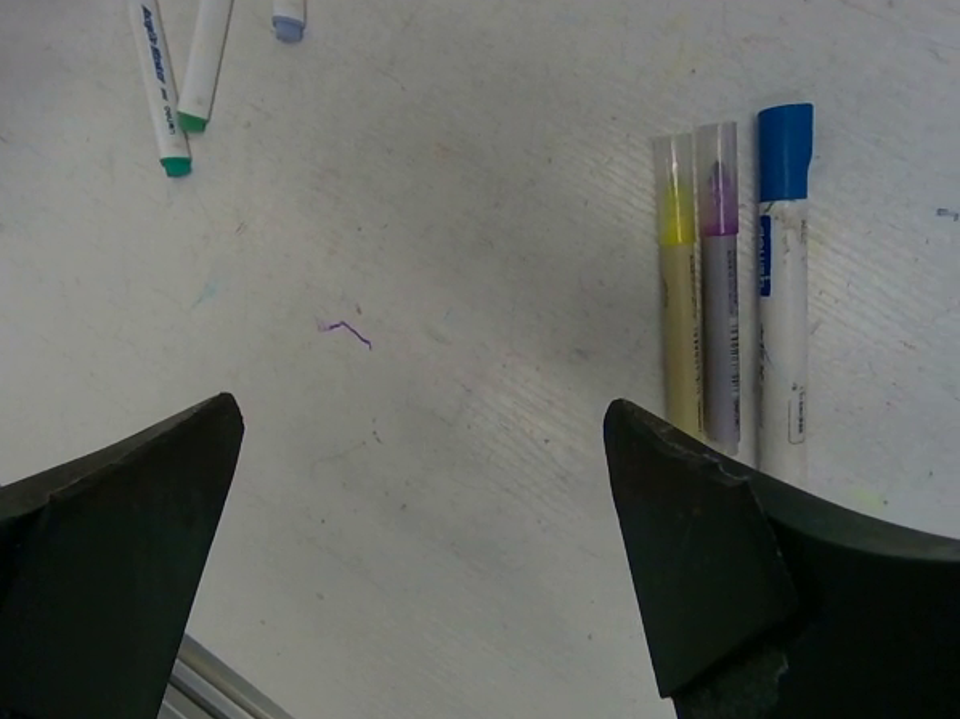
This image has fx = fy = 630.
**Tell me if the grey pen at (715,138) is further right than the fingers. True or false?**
true

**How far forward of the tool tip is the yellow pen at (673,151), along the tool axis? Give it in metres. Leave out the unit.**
0.113

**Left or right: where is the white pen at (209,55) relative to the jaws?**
left

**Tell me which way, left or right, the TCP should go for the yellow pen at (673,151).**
right

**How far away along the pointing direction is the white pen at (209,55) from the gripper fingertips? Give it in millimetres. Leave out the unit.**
183

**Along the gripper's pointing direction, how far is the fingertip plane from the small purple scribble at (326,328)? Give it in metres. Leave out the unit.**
0.099

